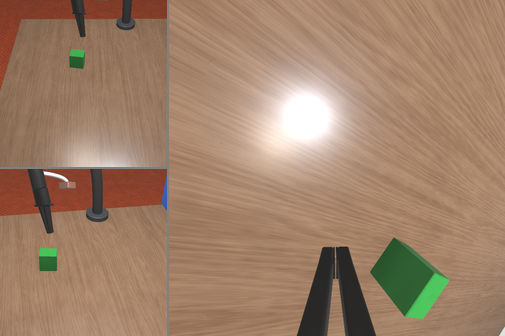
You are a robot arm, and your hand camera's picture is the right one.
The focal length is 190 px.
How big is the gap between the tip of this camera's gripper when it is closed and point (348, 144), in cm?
9.7

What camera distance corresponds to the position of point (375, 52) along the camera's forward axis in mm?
163

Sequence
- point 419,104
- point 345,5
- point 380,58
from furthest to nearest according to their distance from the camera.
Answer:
point 419,104, point 380,58, point 345,5

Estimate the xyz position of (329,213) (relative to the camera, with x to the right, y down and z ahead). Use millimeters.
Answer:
(-7, 46, 193)

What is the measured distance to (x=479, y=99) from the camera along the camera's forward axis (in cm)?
24.7

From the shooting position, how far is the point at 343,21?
143 millimetres

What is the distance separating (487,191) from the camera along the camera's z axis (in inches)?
13.27

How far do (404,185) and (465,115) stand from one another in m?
0.12

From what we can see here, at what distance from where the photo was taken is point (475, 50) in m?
0.22

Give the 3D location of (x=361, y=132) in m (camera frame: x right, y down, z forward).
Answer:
(0.023, -0.034, 0.181)

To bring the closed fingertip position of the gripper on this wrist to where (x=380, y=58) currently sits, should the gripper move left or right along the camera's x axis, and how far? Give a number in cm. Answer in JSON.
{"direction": "right", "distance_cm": 3.9}

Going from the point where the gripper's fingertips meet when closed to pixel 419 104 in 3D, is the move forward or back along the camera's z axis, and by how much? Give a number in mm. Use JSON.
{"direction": "forward", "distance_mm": 48}

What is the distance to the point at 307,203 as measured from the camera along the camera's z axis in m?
0.18

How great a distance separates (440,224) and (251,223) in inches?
10.75

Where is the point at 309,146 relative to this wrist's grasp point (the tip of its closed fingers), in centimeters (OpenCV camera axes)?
(-2.2, -9.0, 0.7)

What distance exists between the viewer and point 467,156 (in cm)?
27.4

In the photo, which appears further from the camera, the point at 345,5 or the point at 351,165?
the point at 351,165

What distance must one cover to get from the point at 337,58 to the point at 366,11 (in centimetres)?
4.3

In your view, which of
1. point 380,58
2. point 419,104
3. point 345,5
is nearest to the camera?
point 345,5

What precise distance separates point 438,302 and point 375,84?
448 millimetres

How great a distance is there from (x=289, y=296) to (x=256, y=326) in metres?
0.04

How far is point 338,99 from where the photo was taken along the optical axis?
0.526 feet

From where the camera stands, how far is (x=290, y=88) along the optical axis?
5.56 inches

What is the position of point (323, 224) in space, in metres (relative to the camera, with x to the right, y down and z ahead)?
(-0.014, 0.057, 0.193)

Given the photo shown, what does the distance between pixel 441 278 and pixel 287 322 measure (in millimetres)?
178

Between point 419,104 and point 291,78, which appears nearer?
point 291,78
